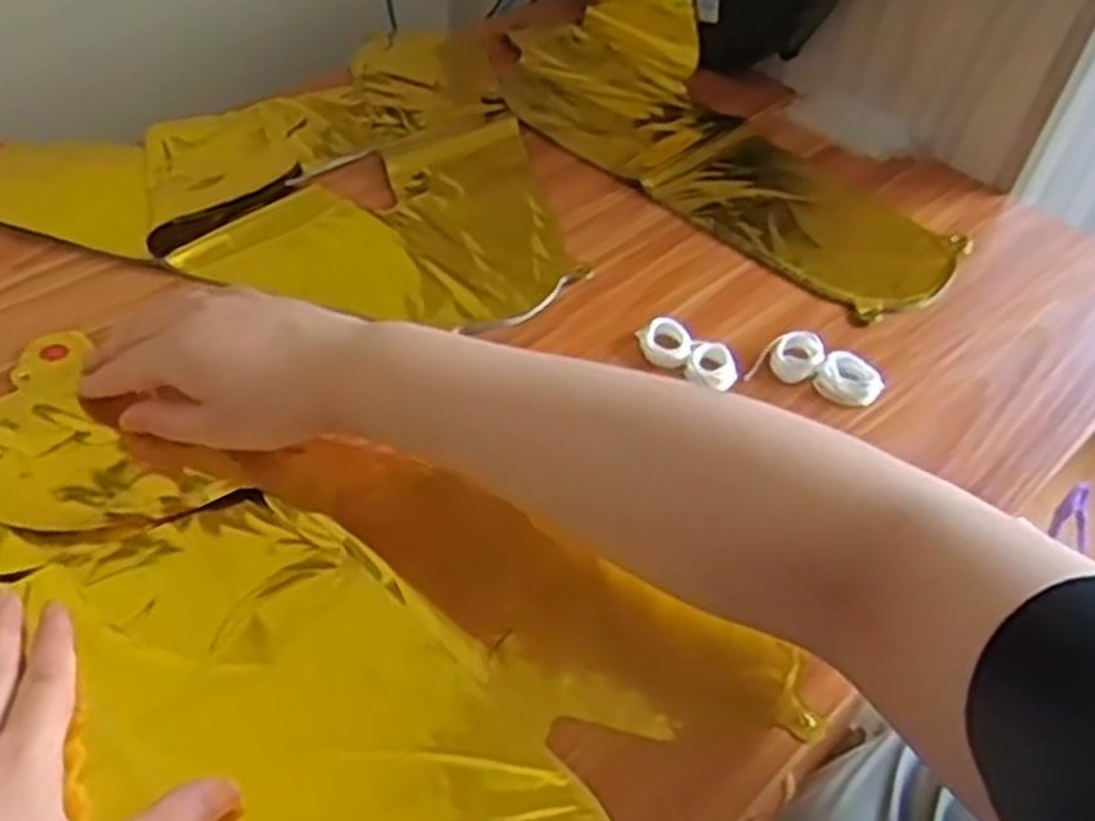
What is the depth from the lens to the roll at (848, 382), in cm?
54.8
